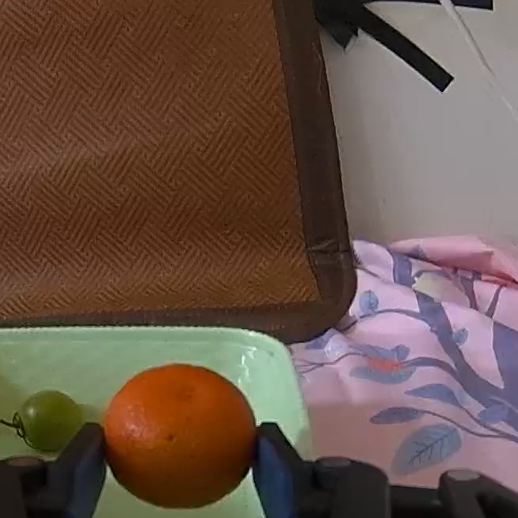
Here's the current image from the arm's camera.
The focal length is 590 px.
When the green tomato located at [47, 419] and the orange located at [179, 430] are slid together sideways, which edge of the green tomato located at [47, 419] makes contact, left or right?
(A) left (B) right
(B)
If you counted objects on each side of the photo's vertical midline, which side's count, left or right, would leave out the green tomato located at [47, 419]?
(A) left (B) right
(B)
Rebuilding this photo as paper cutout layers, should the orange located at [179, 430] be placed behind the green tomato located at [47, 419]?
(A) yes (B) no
(B)
